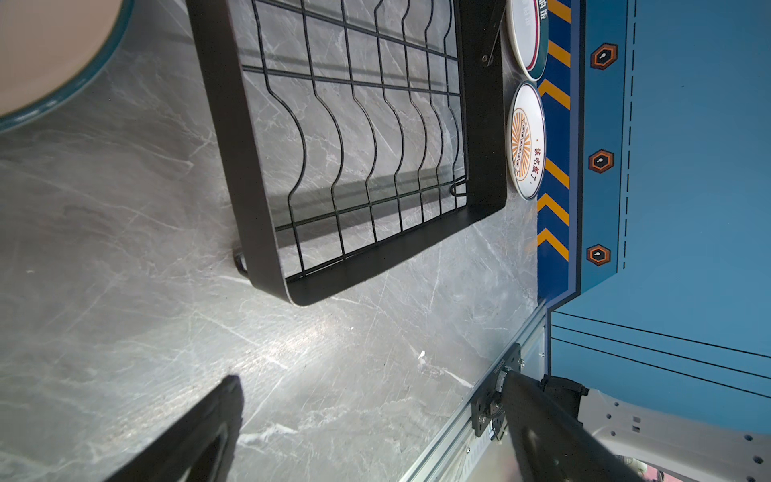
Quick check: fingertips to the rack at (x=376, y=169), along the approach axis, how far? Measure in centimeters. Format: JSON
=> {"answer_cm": 19.4}
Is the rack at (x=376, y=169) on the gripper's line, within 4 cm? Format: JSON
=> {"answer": true}
